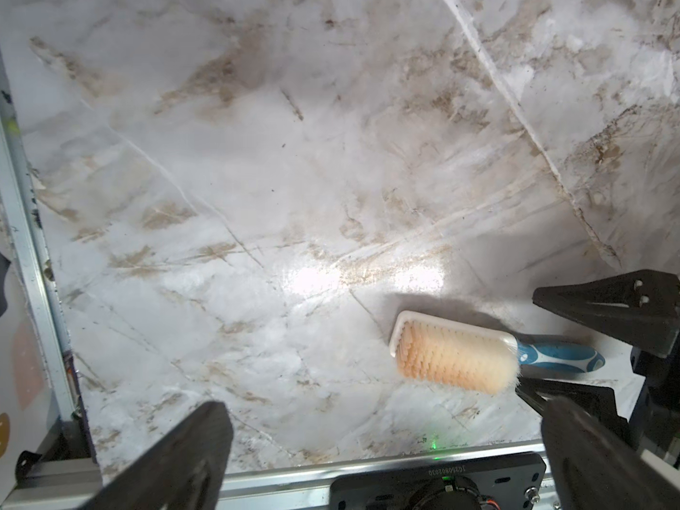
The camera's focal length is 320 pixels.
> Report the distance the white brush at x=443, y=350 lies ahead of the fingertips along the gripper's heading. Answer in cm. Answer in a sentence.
The fingertips would come level with the white brush at x=443, y=350 after a forward move of 10.0 cm.
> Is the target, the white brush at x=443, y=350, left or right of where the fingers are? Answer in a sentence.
The white brush at x=443, y=350 lies to the gripper's right.
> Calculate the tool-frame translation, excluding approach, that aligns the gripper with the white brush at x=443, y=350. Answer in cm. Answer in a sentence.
To center the white brush at x=443, y=350 on the tool axis, the gripper moves 3.8 cm right and 7.8 cm down.
